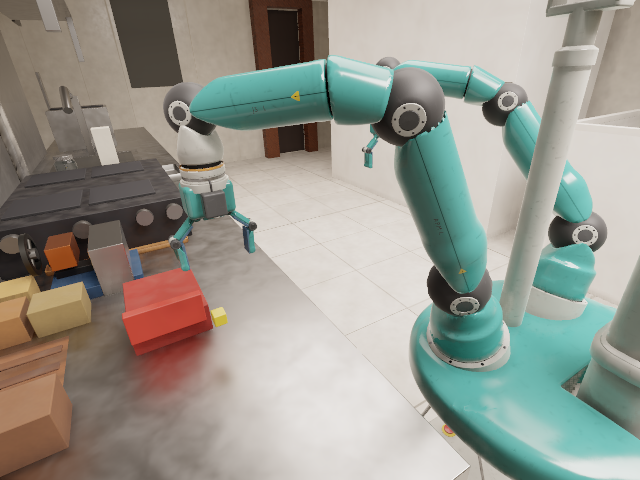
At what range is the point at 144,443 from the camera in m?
0.475

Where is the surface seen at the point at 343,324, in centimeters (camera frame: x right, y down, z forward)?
(14.0, 50.2, 204.7)

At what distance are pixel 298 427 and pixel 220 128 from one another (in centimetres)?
592.2

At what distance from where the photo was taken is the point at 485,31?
8.281ft

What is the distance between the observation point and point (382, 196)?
404.9cm

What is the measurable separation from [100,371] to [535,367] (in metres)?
0.790

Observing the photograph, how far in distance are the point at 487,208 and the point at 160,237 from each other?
263.8 cm

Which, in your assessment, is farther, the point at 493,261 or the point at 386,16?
the point at 386,16

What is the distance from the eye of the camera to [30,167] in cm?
196.8

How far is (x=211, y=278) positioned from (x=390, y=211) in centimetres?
299.7

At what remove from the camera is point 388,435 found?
47.2cm

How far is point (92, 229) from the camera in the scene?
861 millimetres

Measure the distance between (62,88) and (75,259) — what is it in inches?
64.41

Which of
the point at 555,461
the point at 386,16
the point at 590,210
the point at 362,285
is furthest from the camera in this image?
the point at 386,16

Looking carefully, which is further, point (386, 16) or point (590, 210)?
point (386, 16)

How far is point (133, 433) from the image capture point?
1.606 ft

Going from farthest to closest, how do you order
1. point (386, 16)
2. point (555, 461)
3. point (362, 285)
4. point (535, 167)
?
point (386, 16) > point (362, 285) > point (535, 167) > point (555, 461)

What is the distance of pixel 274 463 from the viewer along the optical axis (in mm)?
444

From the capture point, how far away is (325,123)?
22.016 ft

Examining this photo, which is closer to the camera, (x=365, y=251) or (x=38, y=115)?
(x=365, y=251)

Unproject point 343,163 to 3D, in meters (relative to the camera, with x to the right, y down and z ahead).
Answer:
(0.314, -1.021, 4.593)

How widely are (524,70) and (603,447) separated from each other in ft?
8.692

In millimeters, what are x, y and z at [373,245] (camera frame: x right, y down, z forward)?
(459, 47, 2955)
